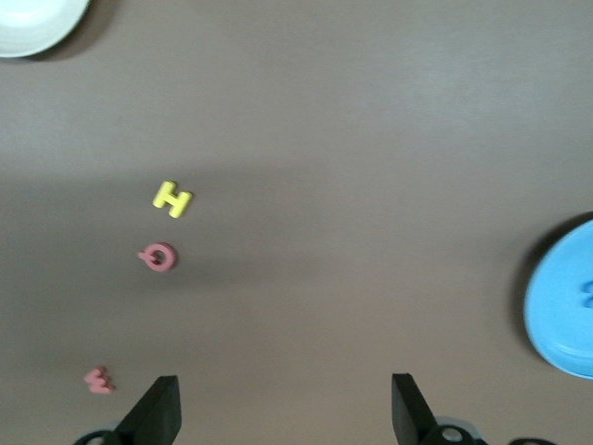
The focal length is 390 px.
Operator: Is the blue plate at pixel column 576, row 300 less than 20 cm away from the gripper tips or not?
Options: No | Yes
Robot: No
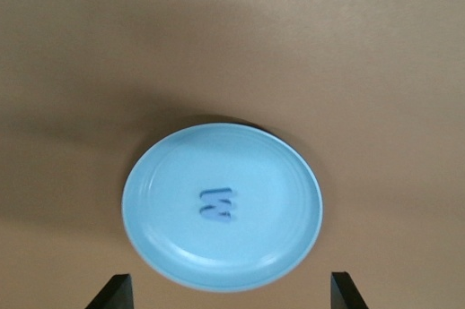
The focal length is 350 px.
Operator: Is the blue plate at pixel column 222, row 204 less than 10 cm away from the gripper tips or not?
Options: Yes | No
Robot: No
